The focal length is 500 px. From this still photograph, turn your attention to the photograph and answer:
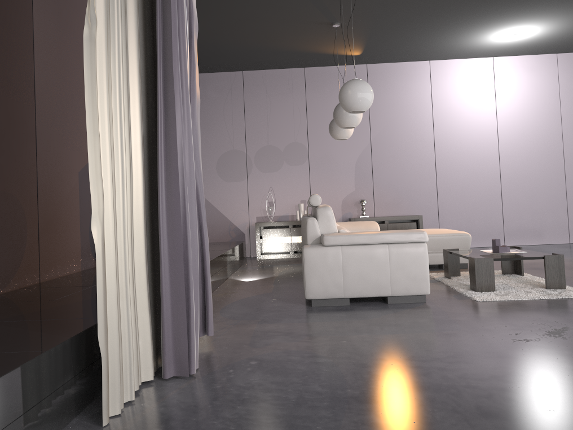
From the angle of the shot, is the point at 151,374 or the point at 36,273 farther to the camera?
the point at 36,273

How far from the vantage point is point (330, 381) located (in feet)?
7.13

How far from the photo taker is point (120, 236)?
200cm

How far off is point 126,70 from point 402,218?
234 inches

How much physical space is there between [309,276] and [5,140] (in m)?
2.26

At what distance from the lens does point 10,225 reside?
10.6 ft

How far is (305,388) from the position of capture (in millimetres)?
2100

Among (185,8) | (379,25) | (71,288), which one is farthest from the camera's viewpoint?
(379,25)

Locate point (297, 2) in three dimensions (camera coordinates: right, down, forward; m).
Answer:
(0.12, -2.33, 5.38)

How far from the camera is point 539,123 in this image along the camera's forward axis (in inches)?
308

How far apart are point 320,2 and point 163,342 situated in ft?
14.4

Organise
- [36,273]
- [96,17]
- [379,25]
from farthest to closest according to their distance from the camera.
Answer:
[379,25] → [36,273] → [96,17]

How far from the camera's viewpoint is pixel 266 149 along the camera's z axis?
7.98 metres

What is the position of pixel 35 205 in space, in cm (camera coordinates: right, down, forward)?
(-177, -7, 353)

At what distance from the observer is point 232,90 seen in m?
7.98

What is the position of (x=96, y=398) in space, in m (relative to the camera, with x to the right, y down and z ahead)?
(-0.78, 0.75, 2.10)

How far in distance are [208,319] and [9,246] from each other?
1452mm

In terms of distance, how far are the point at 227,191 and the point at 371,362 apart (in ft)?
19.3

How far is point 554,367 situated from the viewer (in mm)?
2212

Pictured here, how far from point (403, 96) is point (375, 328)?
5.64 meters

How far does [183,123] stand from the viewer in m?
2.42

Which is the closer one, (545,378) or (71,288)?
(545,378)
